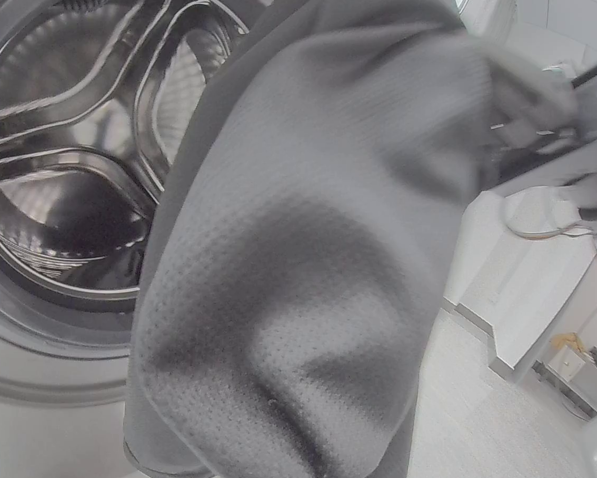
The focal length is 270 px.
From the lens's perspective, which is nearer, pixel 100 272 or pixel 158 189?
pixel 100 272

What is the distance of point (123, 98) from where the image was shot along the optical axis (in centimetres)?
34.6

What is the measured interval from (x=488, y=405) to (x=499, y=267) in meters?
1.436

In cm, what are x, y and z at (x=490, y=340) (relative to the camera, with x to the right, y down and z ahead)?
(158.9, 76.4, 183.9)

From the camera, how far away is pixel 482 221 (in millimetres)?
2062

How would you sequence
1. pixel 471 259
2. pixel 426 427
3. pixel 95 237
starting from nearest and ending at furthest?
pixel 95 237, pixel 426 427, pixel 471 259

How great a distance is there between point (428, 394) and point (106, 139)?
1.190m

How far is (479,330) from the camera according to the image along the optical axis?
6.776ft

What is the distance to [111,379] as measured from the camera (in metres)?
0.213

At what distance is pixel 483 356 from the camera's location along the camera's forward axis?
1529 millimetres

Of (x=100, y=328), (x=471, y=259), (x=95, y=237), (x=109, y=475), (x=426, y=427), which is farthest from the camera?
(x=471, y=259)

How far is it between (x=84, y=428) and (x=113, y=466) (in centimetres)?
13.5

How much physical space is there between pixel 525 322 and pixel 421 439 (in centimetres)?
143.5

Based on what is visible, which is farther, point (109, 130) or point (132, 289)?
point (109, 130)

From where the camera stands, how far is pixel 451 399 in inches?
35.06

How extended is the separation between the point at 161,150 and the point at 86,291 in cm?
28.6

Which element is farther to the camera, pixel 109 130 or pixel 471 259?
pixel 471 259

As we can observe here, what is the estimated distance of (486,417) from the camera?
85.7 cm

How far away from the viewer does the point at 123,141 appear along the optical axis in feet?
1.246

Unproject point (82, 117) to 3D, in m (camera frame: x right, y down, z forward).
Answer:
(-0.295, -0.184, 0.317)

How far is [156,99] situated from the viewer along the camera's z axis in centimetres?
38.8

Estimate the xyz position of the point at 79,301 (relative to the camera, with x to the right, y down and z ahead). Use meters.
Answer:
(-0.214, 0.050, 0.218)

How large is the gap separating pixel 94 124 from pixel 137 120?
2.54 inches
